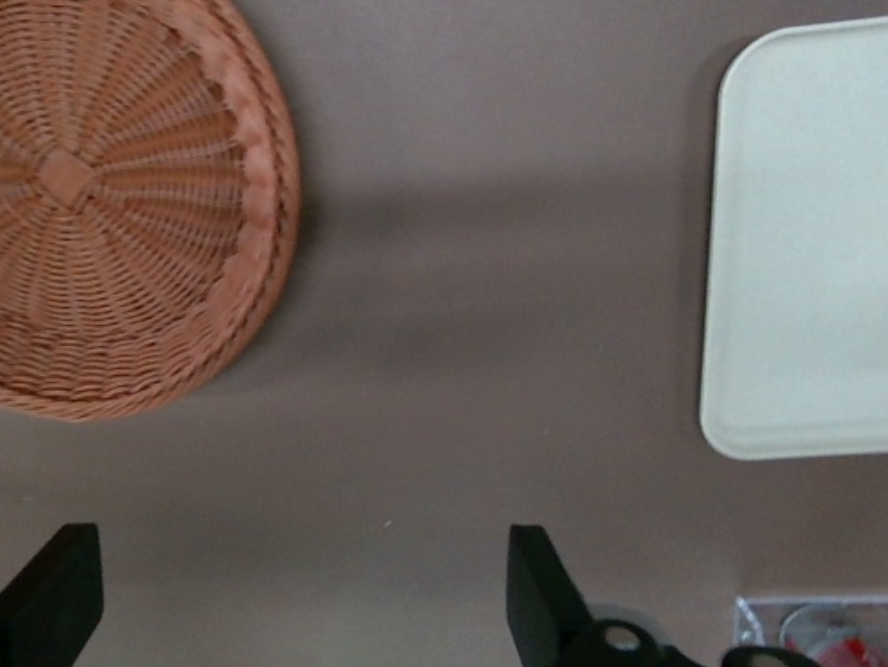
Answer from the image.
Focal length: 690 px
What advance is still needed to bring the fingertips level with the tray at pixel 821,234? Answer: Measured along the approach axis, the fingertips are short of the tray at pixel 821,234 by 10.3 inches.
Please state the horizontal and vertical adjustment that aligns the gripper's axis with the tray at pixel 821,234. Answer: Aligning the claw with the tray at pixel 821,234 in the tool frame takes 11.4 inches to the right and 2.3 inches up.
